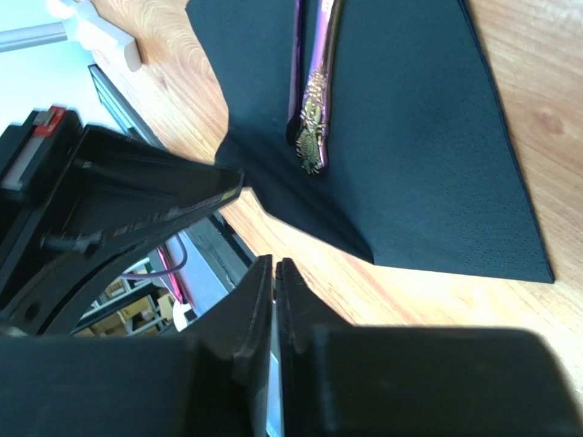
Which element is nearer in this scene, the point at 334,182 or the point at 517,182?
the point at 517,182

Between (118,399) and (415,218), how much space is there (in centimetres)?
17.1

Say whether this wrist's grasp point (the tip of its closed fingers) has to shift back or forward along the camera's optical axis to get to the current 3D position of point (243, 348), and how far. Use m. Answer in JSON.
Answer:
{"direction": "back", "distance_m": 0.085}

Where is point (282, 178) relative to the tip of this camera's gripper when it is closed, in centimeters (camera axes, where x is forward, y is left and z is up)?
(11.5, -0.1, 4.4)

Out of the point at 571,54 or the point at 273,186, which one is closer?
the point at 571,54

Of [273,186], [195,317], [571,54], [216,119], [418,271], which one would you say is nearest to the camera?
[571,54]

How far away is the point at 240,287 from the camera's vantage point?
0.358 ft

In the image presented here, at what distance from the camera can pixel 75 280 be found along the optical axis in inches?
6.41

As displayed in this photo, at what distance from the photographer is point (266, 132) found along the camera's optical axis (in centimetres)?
26.7

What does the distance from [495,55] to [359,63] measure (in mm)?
61

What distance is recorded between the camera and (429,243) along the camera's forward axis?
7.29 inches

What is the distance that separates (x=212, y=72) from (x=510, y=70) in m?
0.23

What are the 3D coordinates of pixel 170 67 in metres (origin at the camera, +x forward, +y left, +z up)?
(0.370, 0.116, 0.145)

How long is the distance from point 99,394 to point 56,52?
853 millimetres

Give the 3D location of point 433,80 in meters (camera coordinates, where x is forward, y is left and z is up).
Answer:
(0.145, -0.052, 0.051)

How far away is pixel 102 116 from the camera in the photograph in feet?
2.71

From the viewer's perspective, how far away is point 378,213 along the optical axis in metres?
0.21

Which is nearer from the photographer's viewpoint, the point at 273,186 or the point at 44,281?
the point at 44,281

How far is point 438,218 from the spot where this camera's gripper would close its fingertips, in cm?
7.7

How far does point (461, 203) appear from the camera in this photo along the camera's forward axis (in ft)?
0.52

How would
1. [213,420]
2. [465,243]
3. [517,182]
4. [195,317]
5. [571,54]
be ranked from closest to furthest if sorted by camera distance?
[213,420]
[571,54]
[517,182]
[465,243]
[195,317]

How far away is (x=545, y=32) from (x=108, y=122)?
33.62 inches

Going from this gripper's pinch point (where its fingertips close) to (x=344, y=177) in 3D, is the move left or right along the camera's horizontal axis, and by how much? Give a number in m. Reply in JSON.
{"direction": "right", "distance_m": 0.036}

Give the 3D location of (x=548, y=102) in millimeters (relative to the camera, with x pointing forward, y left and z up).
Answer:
(118, -76, 34)

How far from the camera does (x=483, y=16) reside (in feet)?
0.40

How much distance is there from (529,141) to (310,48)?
4.35 inches

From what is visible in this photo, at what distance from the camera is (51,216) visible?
16.3cm
